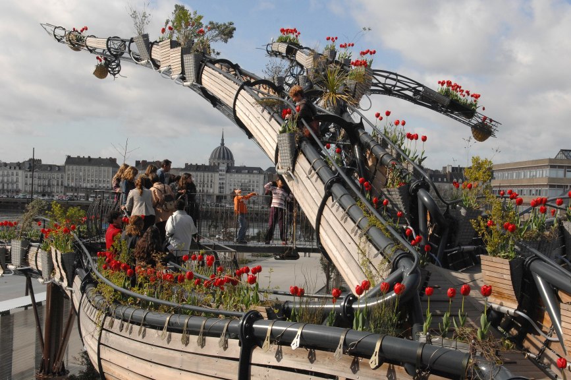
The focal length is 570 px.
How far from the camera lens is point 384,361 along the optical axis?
3369 mm

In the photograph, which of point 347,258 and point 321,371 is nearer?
point 321,371

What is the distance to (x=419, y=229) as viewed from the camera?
6.51 m

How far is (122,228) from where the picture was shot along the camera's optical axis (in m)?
7.59

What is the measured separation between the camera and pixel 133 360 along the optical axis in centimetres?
485

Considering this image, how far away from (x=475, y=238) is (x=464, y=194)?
68 cm

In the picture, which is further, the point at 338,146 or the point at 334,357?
the point at 338,146

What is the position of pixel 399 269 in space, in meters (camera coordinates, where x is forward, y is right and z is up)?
(4.65, 0.94, -0.65)

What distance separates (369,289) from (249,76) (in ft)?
21.9

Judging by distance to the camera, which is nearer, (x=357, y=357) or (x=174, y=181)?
(x=357, y=357)

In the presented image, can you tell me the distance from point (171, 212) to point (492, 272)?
5414 mm

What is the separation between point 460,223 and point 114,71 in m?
11.8

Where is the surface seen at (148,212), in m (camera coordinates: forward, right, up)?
(8.10, -1.96, -0.32)

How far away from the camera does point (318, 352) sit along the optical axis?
364 centimetres

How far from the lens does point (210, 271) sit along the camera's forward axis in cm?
589

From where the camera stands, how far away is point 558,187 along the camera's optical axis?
1293 inches

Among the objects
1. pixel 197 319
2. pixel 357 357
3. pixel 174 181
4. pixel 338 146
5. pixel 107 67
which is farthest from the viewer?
pixel 107 67

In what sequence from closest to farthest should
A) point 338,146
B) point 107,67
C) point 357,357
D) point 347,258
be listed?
point 357,357
point 347,258
point 338,146
point 107,67

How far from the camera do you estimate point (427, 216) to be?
664cm

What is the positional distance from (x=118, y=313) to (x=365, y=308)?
7.99 ft

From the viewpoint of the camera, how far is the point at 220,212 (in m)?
12.4

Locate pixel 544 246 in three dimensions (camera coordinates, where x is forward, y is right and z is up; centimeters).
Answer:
(529, 242, -53)

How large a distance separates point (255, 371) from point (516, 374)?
1679 millimetres
